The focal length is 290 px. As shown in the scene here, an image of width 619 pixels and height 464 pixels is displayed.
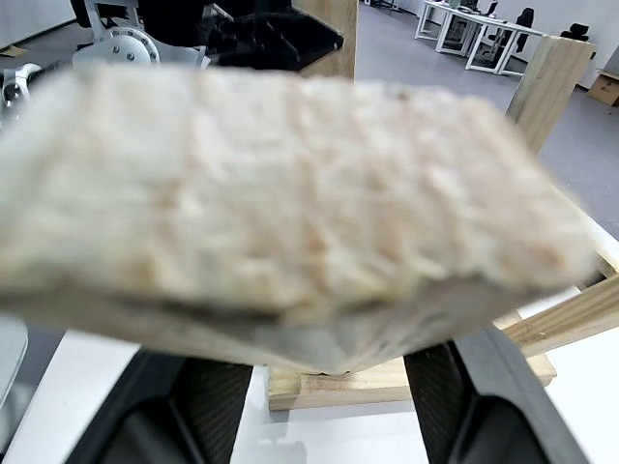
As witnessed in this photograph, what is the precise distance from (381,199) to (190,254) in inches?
0.97

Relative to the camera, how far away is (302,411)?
8.80 inches

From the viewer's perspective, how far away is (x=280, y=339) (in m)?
0.04

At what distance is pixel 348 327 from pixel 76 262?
34 mm

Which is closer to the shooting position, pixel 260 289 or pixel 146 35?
pixel 260 289

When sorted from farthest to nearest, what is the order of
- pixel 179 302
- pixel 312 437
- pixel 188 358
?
pixel 312 437, pixel 188 358, pixel 179 302

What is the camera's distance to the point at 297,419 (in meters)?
0.22

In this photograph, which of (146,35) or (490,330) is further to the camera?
(146,35)

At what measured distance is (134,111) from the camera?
43 mm

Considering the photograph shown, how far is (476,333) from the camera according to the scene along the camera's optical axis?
61 millimetres

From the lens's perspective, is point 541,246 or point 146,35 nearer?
point 541,246

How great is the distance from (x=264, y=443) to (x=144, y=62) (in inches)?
11.63

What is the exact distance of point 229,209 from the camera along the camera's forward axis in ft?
0.12

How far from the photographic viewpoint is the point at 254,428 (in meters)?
0.21

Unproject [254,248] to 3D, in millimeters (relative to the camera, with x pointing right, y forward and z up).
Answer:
(-8, 35, 0)

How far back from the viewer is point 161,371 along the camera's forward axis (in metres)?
0.06

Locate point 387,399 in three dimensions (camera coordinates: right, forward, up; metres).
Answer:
(0.053, 0.231, -0.121)

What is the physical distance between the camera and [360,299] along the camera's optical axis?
36mm

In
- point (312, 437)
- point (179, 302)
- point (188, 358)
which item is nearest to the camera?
point (179, 302)

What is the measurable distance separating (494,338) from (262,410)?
20.6 cm

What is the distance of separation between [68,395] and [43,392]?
0.72 inches

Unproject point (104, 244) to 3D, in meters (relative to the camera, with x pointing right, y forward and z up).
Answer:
(-0.024, 0.034, 0.000)

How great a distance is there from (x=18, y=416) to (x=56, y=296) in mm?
262
